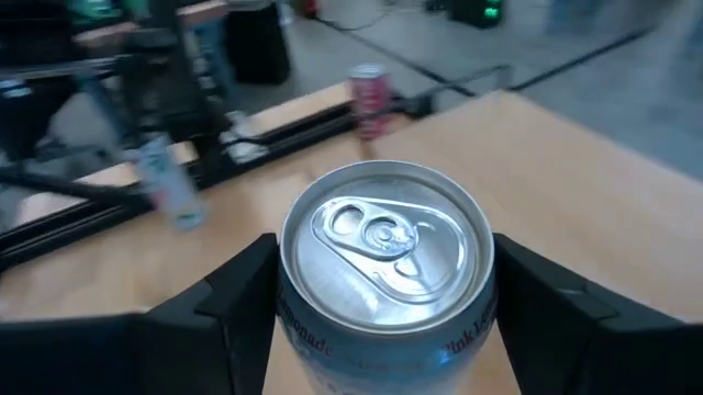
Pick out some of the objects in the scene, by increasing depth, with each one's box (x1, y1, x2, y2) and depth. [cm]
red soda can: [349, 64, 391, 139]; 55.4 cm
black trash bin: [224, 0, 291, 84]; 244.2 cm

